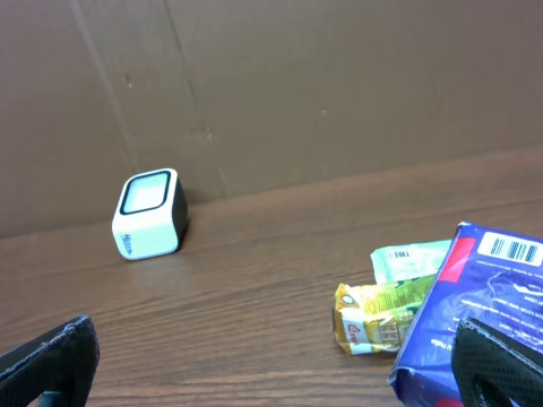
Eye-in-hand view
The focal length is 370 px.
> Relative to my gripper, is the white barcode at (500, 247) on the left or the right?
right
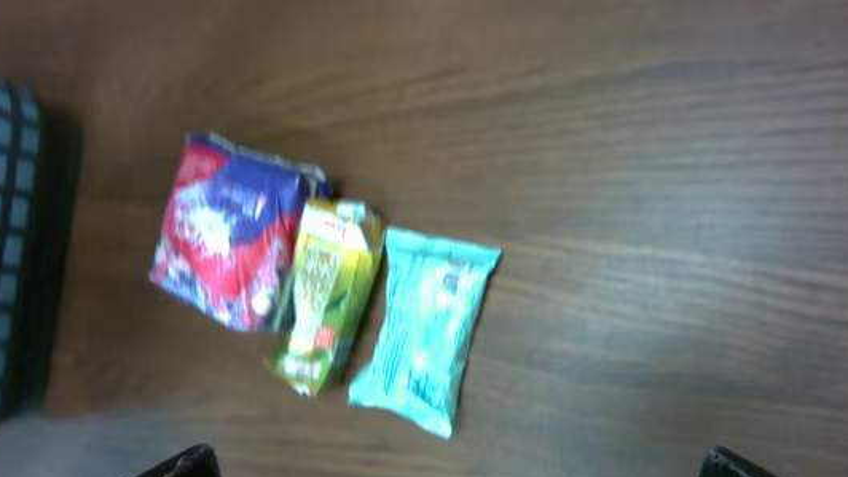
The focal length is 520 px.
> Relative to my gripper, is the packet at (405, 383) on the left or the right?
left
